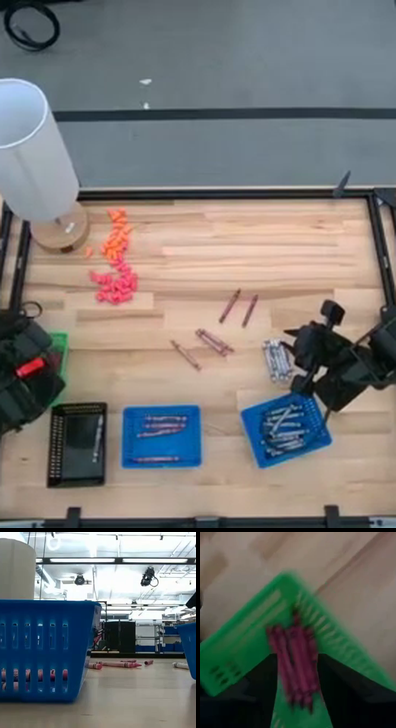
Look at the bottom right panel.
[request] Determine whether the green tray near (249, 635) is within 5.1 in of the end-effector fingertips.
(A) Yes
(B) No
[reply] A
